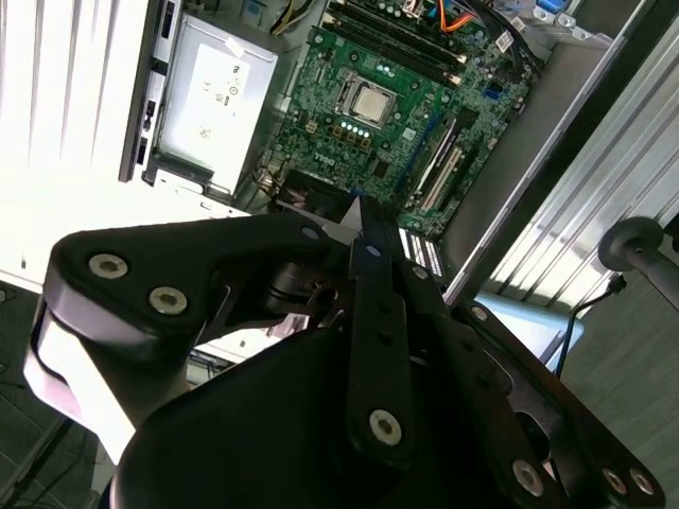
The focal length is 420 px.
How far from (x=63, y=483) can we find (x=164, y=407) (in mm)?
2817

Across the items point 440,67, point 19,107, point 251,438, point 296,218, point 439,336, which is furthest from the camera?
point 19,107

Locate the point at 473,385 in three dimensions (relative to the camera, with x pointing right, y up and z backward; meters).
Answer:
(0.026, -0.026, -0.082)

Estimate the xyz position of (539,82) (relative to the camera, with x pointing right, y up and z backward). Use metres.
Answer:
(0.214, 0.181, -0.444)

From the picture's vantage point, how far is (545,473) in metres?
0.07

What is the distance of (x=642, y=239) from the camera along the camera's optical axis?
55.3 centimetres

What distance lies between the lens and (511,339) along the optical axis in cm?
11.7

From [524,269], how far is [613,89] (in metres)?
0.33

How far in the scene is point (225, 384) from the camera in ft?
0.22

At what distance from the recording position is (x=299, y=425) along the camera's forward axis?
0.219 feet

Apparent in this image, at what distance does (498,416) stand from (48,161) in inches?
26.01

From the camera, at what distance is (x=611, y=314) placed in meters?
1.67

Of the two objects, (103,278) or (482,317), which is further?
(482,317)

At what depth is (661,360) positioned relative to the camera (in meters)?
1.77

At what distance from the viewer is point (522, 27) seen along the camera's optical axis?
40.1cm

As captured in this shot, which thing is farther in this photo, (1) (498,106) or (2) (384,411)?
(1) (498,106)

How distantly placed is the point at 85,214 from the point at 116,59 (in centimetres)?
22.6

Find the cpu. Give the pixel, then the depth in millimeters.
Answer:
(371, 103), 484 millimeters
